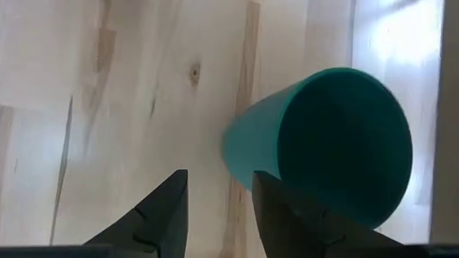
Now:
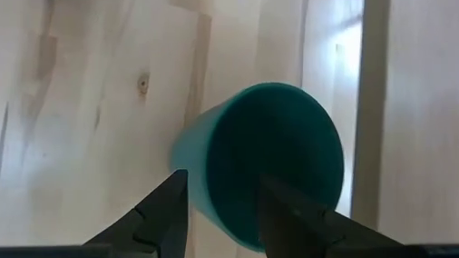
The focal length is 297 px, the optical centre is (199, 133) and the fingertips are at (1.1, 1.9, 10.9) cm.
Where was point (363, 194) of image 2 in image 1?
[445, 192]
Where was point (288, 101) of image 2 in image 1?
[355, 86]
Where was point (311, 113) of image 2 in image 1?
[379, 98]
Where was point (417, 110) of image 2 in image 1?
out of view
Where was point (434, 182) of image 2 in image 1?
out of view
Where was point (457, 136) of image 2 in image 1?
out of view
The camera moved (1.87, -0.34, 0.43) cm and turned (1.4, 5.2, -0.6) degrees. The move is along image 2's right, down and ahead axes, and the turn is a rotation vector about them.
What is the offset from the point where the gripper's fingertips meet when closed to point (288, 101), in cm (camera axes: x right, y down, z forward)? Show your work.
Same point in image 1: (355, 86)
Lens distortion: small
With the camera's turn undone = (355, 86) rotated by (-1.4, -5.2, 0.6) degrees = (322, 97)
Parallax in x = 322 - 288 = 34 px
Pixels from centre = 322 - 199 = 123 px
Depth = (focal length * move right - pixels from centre * move ahead) / parallax = (297 * 1.87 - 123 * 0.43) / 34 = (555.39 - 52.89) / 34 = 502.5 / 34 = 14.8 cm
Right of the camera = (x - centre x) * depth / focal length = (288 - 199) * 14.8 / 297 = 4.4 cm
Down from the camera = (y - centre y) * depth / focal length = (101 - 133) * 14.8 / 297 = -1.6 cm
Offset = (right, down, depth) - fingertips = (4.4, -1.6, 14.8) - (1.1, 1.9, 10.9) = (3.3, -3.5, 3.9) cm
Would the fingertips close on that exact spot? no
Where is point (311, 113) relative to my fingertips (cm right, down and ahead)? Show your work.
Same point in image 1: (379, 98)
Lens distortion: small
With the camera's turn undone = (379, 98) rotated by (-1.4, -5.2, 0.6) degrees = (344, 109)
Parallax in x = 344 - 311 = 33 px
Pixels from centre = 344 - 199 = 145 px
Depth = (focal length * move right - pixels from centre * move ahead) / parallax = (297 * 1.87 - 145 * 0.43) / 33 = (555.39 - 62.35) / 33 = 493.04 / 33 = 14.9 cm
Right of the camera = (x - centre x) * depth / focal length = (311 - 199) * 14.9 / 297 = 5.6 cm
Down from the camera = (y - centre y) * depth / focal length = (113 - 133) * 14.9 / 297 = -1.0 cm
Offset = (right, down, depth) - fingertips = (5.6, -1.0, 14.9) - (1.1, 1.9, 10.9) = (4.5, -2.9, 4.0) cm
Would the fingertips close on that exact spot? no
